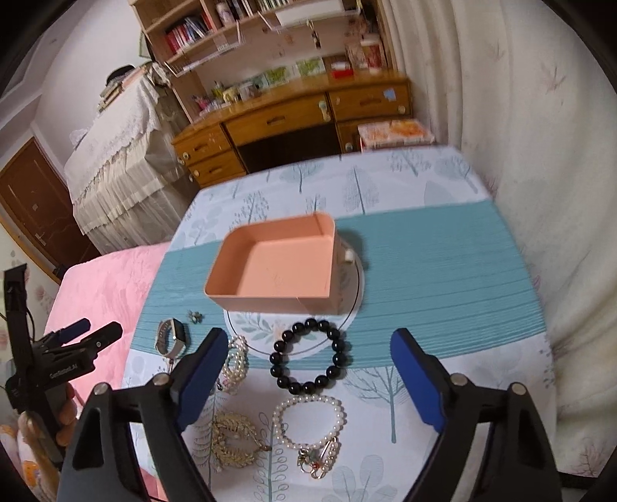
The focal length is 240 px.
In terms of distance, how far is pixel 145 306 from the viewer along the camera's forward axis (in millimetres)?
391

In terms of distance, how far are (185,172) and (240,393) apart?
4.456 ft

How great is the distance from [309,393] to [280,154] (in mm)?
1189

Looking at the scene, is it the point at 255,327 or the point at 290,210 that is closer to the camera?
the point at 255,327

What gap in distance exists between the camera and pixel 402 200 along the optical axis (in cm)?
35.6

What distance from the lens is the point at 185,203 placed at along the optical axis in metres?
1.251

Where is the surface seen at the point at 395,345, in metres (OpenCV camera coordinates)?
(0.042, 0.039, 0.106)

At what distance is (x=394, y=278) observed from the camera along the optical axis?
28.2cm

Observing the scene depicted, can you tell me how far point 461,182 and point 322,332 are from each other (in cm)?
35.3

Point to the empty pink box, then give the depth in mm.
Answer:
(270, 266), 350 mm

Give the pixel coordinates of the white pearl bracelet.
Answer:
(309, 423)

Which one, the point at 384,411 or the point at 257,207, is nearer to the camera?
the point at 384,411

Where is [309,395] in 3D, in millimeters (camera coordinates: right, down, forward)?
(0, 139, 226)

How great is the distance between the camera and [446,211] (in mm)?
316

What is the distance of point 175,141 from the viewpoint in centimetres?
96.9

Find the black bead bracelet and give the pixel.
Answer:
(309, 357)

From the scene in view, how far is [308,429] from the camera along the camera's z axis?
20.6cm

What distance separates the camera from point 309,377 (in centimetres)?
24.2

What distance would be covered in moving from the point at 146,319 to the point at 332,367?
36.7 cm

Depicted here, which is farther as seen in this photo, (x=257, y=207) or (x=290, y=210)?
(x=257, y=207)
